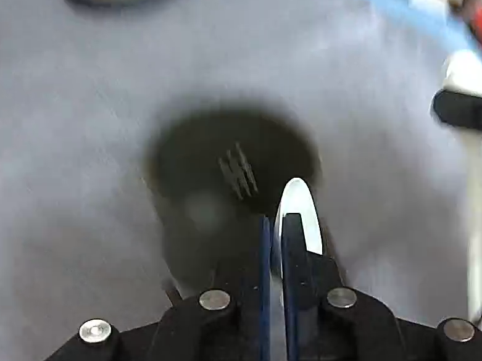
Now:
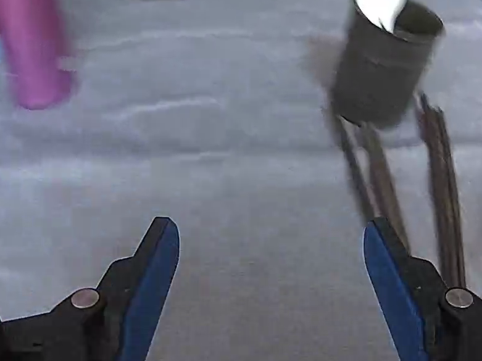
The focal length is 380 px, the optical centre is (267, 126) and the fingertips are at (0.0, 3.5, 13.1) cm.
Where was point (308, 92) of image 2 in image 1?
[125, 258]
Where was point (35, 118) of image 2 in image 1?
out of view
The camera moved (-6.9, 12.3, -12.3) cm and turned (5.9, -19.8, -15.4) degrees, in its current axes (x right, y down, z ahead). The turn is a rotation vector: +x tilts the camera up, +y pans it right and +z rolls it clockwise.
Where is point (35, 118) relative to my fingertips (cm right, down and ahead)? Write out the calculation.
Match in image 1: out of view, so can't triangulate
Depth ≈ 29.2 cm
Right of the camera ≈ -20.6 cm
Down from the camera ≈ -0.7 cm
From the fingertips = (right, down, depth) - fingertips = (-20.6, -0.7, 29.2) - (0.0, 3.5, 13.1) = (-20.6, -4.2, 16.1) cm
Would closing now pinch that exact spot? no
